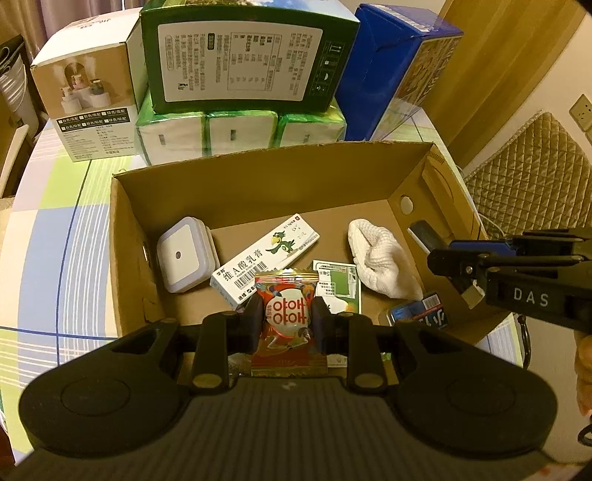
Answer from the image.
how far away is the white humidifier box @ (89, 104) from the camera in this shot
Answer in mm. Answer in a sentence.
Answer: From the lens, the white humidifier box @ (89, 104) is about 239 mm away.
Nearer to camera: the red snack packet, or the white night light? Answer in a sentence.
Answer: From the camera's viewpoint, the closer of the red snack packet and the white night light is the red snack packet.
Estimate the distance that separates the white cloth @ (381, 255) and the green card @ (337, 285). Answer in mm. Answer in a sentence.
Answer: The direct distance between the white cloth and the green card works out to 57 mm.
